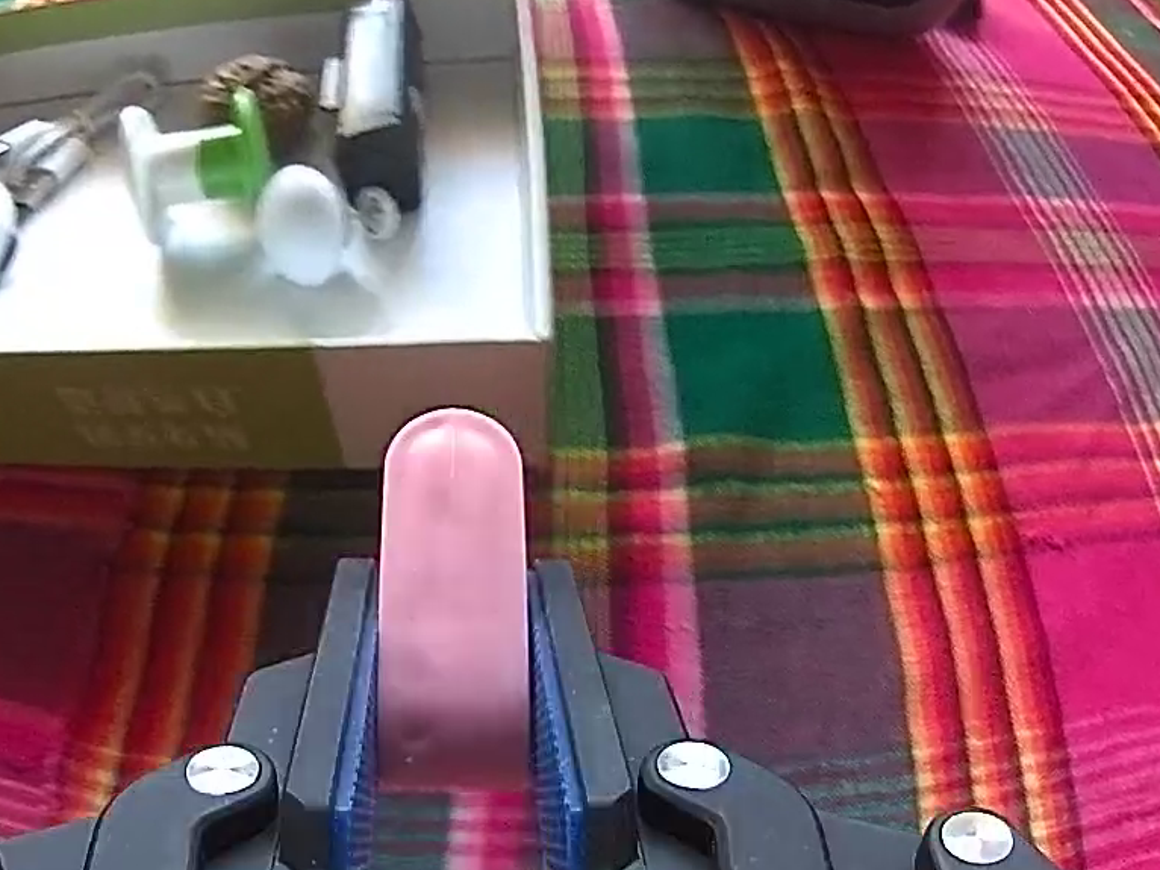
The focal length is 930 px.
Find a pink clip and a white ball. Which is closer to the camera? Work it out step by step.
Pink clip: at (453, 681), depth ~ 10.3 cm
White ball: at (302, 217), depth ~ 19.6 cm
Comparison: 10.3 < 19.6
Closer: pink clip
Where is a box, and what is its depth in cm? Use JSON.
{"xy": [100, 353], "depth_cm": 15.1}
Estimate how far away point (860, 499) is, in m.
0.163
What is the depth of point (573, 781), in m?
0.076
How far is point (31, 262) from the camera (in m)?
0.224
